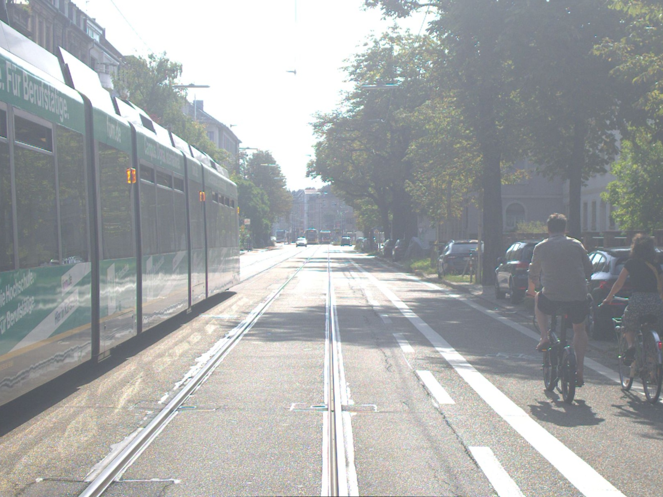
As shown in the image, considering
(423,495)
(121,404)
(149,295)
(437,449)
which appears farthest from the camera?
(149,295)

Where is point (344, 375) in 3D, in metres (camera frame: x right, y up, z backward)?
(0.14, -1.44, -16.18)

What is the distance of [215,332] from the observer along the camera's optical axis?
22.5 metres

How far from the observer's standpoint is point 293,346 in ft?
65.7

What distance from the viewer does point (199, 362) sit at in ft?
58.0

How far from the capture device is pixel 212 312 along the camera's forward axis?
2875 centimetres

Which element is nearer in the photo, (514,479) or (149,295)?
(514,479)

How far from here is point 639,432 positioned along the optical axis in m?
12.0

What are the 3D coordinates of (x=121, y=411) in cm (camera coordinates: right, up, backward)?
(-186, -143, -1257)

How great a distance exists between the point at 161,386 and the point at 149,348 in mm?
5006

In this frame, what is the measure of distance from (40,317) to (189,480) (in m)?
3.00

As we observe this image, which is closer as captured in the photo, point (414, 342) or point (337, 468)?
point (337, 468)

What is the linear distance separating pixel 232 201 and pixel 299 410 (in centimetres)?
1938

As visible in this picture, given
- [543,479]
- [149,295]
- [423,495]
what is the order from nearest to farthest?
[423,495] < [543,479] < [149,295]

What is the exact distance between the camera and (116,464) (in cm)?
971

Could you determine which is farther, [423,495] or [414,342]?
[414,342]

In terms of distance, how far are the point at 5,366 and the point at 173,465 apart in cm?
148

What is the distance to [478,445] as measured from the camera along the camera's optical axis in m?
10.7

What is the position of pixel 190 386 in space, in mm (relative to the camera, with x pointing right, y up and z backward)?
(-1454, -1413, -14631)

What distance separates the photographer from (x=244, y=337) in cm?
2204

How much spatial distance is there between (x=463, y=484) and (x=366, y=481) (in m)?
0.63

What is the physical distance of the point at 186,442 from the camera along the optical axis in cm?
1073

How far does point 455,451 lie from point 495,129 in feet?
101
